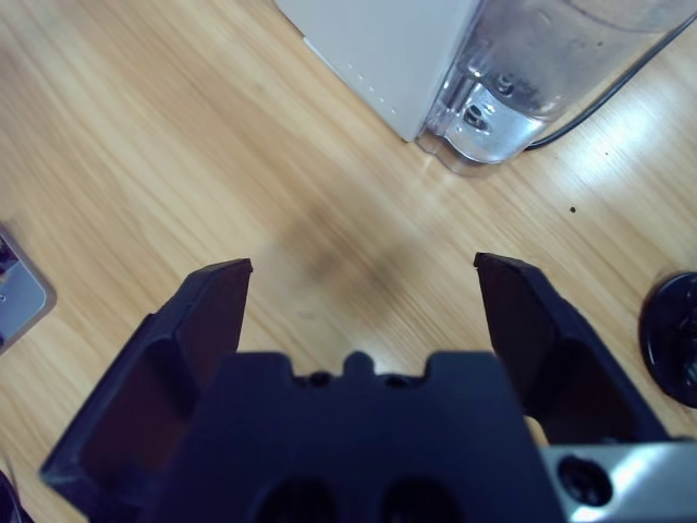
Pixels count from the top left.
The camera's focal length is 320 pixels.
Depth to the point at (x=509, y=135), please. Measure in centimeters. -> About 20.5 cm.
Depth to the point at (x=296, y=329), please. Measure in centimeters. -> About 23.7 cm.
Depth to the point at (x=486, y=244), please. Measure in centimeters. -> About 25.9 cm.
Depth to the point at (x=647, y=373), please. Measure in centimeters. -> About 25.6 cm.
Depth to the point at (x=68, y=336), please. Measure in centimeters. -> About 22.2 cm.
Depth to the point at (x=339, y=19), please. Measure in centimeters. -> About 21.6 cm.
